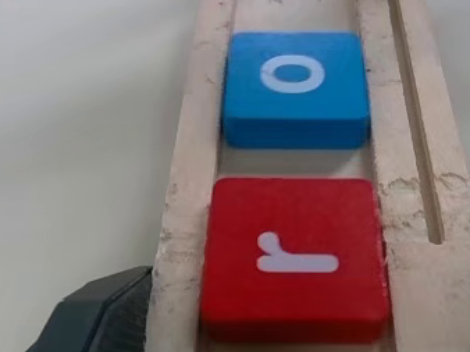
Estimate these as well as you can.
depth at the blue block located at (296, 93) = 12.1 centimetres
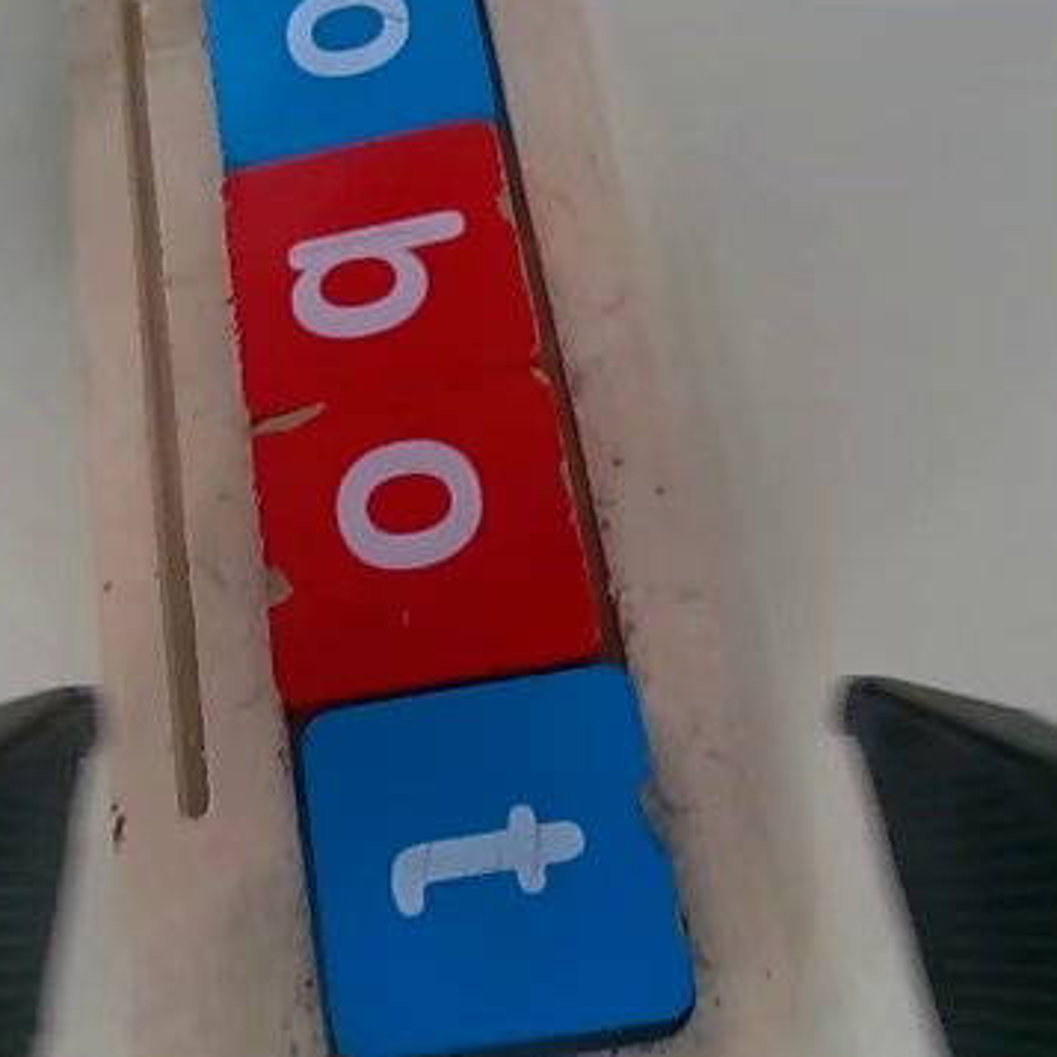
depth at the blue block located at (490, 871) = 9.8 centimetres
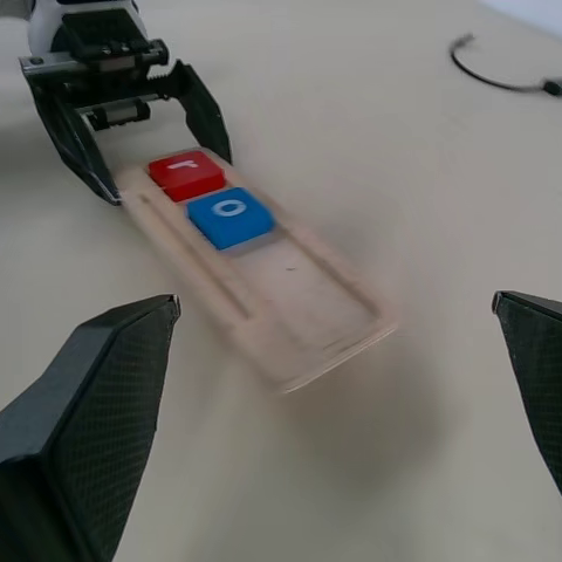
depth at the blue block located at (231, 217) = 20.8 centimetres
